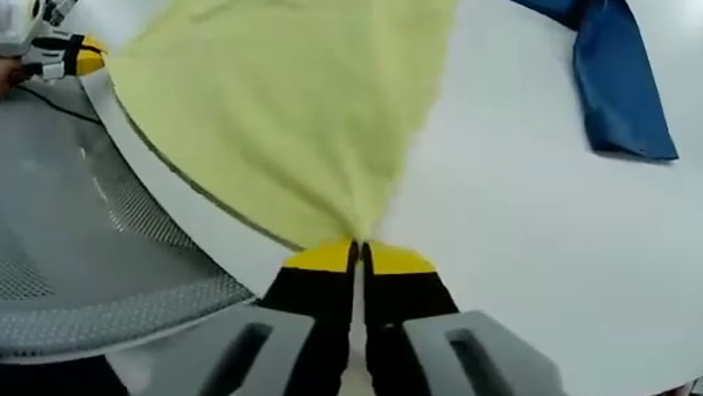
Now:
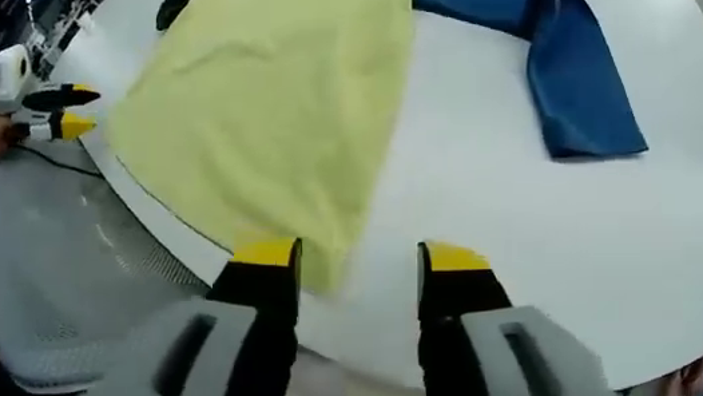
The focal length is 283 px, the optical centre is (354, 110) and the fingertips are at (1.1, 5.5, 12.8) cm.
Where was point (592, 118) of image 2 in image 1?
[632, 117]
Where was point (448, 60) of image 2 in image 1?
[493, 35]
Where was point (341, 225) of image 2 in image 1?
[371, 188]
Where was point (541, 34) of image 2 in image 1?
[590, 23]
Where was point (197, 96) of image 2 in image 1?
[214, 43]
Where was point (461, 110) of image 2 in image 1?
[506, 87]
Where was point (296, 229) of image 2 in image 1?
[316, 191]
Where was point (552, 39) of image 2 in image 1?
[599, 31]
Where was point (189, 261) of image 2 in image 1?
[184, 222]
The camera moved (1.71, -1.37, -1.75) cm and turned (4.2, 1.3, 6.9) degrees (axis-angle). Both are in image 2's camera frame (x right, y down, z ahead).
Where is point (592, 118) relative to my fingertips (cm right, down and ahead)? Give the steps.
In image 1: (632, 117)
Lens distortion: too large to triangulate
Depth ≈ 13.8 cm
Right of the camera ≈ 15.8 cm
Down from the camera ≈ 0.5 cm
Offset = (right, down, depth) − fingertips = (15.8, 0.5, 13.8) − (1.1, 5.5, 12.8) = (14.7, -5.0, 1.0) cm
Is that point where the fingertips would close? no
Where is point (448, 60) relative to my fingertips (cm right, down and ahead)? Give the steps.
In image 1: (493, 35)
Lens distortion: too large to triangulate
Depth ≈ 19.5 cm
Right of the camera ≈ 6.8 cm
Down from the camera ≈ -3.6 cm
Offset = (right, down, depth) − fingertips = (6.8, -3.6, 19.5) − (1.1, 5.5, 12.8) = (5.7, -9.1, 6.7) cm
Is that point where the fingertips would close? no
